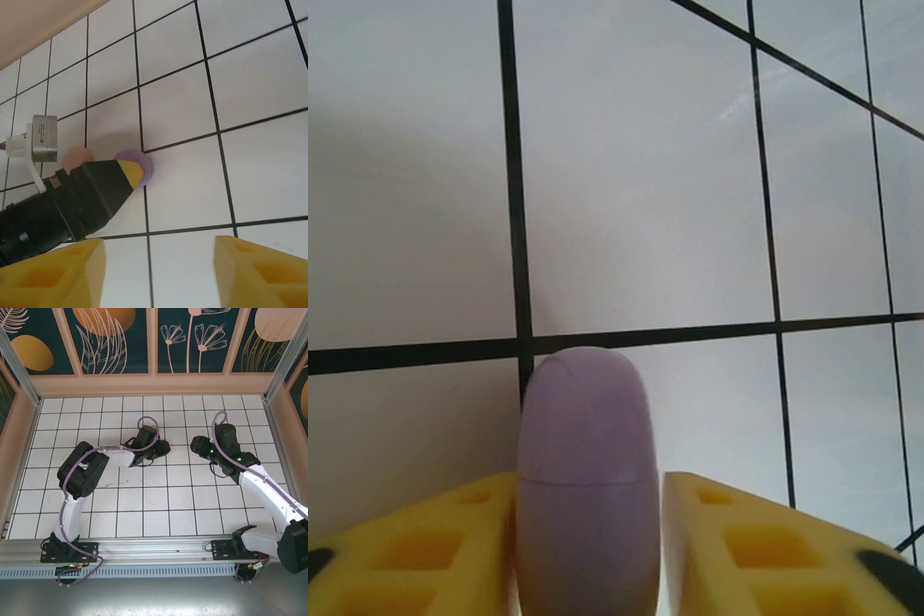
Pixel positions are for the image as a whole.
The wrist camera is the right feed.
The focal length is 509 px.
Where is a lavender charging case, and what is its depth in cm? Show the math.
Location: (588, 443)
Endpoints: (517, 482), (658, 482)
Size in pixels = 658 − 517 = 141 px
Real size ≈ 2.1 cm
Depth = focal length × real size / size in pixels = 509 × 2.1 / 141 = 7.6 cm
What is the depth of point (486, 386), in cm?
10.1
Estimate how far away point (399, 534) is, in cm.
6.8
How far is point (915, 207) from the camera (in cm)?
26.6
